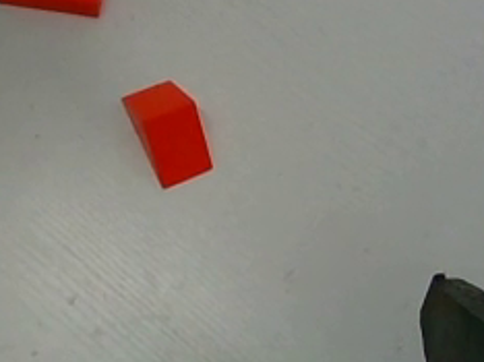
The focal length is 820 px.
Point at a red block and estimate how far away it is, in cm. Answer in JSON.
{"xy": [168, 123], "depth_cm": 35.0}
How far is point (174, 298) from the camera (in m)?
0.346
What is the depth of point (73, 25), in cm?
38.7
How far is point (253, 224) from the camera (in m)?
0.358
